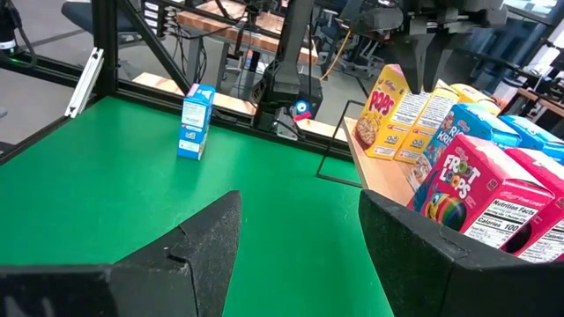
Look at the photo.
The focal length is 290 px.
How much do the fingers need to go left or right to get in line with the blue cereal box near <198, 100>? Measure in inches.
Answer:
Around 5.8in left.
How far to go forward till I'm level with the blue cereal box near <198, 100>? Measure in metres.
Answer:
About 0.387m, forward only.
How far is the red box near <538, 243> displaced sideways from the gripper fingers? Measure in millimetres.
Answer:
Something like 195mm right.
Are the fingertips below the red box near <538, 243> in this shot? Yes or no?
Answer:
No.
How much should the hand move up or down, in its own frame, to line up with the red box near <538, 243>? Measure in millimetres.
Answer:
Move 88mm down.
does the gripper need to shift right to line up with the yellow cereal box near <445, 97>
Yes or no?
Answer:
yes
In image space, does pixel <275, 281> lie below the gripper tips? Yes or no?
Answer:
Yes.
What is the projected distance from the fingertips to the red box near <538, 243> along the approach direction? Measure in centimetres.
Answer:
Roughly 9.2cm ahead of the tips.
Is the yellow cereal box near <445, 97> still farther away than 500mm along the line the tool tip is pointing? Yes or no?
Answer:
no
